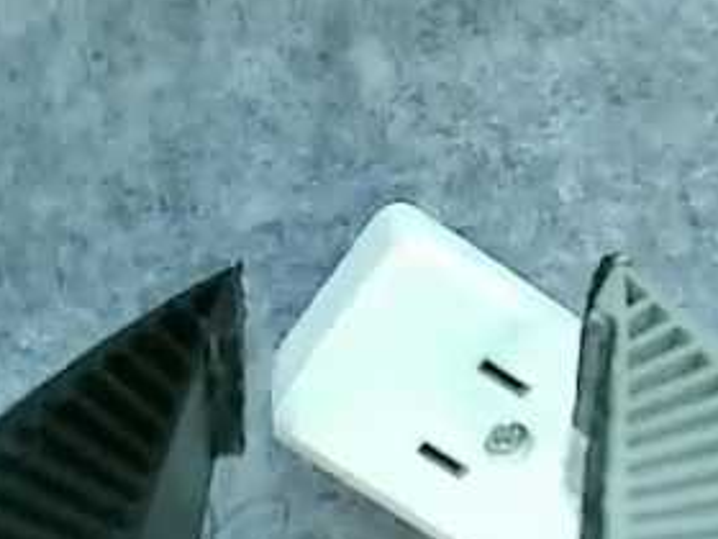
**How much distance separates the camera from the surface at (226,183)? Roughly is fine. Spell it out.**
One hundred fifty-four millimetres

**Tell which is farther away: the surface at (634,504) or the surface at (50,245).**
The surface at (50,245)

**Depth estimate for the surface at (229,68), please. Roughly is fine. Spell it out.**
One hundred fifty-two millimetres

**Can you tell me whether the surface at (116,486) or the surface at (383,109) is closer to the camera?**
The surface at (116,486)

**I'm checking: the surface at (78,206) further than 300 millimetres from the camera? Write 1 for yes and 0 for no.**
0

